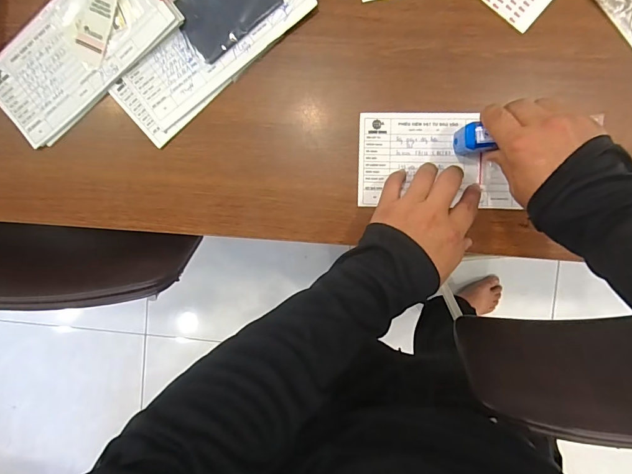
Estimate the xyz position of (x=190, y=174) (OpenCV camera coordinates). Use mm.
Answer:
(-137, -69, 440)

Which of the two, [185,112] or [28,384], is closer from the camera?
[185,112]

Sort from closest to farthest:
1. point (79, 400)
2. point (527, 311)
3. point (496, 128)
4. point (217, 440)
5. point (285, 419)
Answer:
point (217, 440)
point (285, 419)
point (496, 128)
point (527, 311)
point (79, 400)

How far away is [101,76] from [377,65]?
0.299 metres

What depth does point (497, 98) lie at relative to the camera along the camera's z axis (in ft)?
1.325

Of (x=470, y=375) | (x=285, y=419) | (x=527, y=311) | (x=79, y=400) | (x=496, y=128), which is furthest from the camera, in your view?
(x=79, y=400)

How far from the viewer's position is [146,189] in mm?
447

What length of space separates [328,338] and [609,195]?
23.0 centimetres

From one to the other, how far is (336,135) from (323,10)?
0.430ft

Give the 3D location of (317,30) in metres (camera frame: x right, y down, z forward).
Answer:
(0.002, -0.218, 0.414)

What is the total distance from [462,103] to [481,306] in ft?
2.794

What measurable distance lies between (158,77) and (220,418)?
35.6 cm

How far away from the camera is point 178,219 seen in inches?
17.53

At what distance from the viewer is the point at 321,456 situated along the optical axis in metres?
0.305

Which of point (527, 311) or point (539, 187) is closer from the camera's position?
point (539, 187)

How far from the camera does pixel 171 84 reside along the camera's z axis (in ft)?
1.411

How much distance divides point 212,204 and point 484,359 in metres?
0.351

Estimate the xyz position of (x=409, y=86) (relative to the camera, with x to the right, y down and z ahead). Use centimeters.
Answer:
(10.0, -16.0, 41.6)

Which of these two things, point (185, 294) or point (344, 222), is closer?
point (344, 222)

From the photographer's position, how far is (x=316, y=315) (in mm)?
313

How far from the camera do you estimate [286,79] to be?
42.3cm

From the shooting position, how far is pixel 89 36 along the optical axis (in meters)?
0.426

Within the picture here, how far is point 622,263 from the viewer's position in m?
0.265
